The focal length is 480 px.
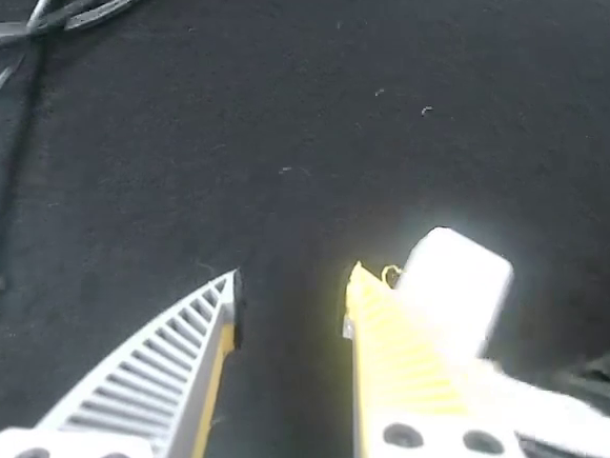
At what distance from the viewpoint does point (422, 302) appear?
0.540ft

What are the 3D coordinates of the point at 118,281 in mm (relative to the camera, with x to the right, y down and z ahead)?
(-67, 19, 169)

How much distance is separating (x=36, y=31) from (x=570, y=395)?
0.23 meters

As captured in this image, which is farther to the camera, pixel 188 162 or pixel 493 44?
pixel 493 44

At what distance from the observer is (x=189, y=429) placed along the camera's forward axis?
0.265 feet

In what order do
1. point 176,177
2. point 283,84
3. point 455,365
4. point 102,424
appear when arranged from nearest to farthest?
point 102,424 < point 455,365 < point 176,177 < point 283,84

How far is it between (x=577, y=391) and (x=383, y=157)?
126mm

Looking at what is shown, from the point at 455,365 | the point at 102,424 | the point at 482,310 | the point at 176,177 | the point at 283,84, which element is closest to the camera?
the point at 102,424

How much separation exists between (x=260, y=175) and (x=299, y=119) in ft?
0.11

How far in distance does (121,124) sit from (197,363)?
140 millimetres

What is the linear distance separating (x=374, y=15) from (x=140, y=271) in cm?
17.2

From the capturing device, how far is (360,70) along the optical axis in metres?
0.23

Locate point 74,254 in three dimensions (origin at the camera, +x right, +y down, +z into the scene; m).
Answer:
(-0.083, 0.009, 0.171)

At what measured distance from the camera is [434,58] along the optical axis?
0.777 ft

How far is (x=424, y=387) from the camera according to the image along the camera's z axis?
0.09 meters

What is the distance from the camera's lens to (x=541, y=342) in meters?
0.19

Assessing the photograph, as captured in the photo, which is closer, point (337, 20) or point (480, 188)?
point (480, 188)

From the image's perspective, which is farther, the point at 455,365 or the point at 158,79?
the point at 158,79

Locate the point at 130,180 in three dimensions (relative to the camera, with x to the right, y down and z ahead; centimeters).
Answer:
(-6.8, -1.9, 18.5)

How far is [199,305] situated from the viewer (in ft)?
0.33

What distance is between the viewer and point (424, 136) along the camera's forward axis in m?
0.22

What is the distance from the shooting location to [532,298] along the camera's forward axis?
193 mm

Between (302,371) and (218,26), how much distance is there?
0.528 feet
